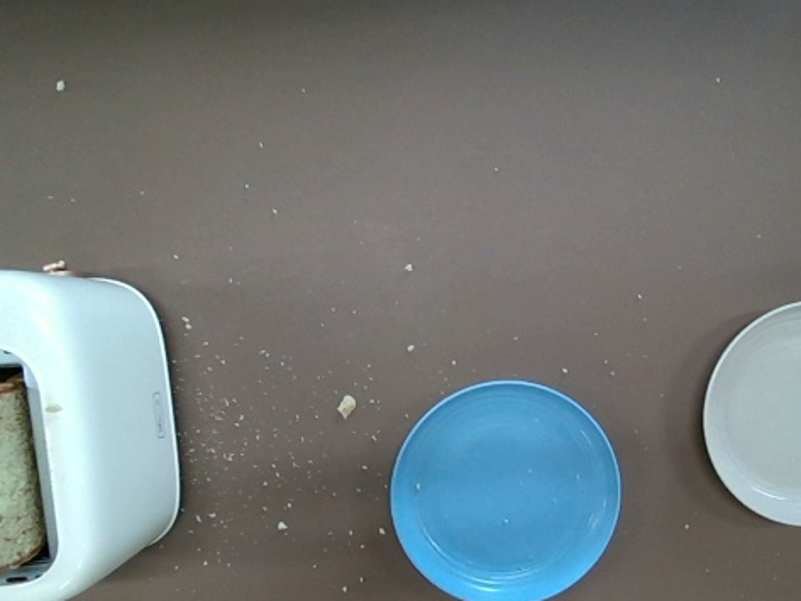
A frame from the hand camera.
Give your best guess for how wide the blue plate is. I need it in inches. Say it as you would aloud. eight inches
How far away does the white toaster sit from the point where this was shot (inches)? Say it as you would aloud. seventeen inches
